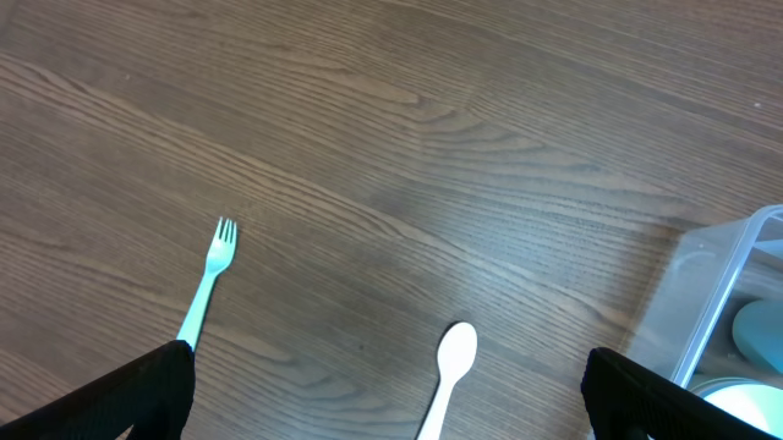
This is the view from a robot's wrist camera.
Prompt: How far sideways must you move the gripper to be aligned with the fork at (224, 240)? Answer in centimeters. Format: JSON Count right as positive.
Response: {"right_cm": -16.6}

Prompt: I'd like the distance from the camera to the fork at (224, 240). Answer in centimeters. Format: JSON
Response: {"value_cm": 39.0}

Prompt: Say whether the white spoon at (458, 347) is less than 12 centimetres from the pincer tips. Format: JSON
Response: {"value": false}

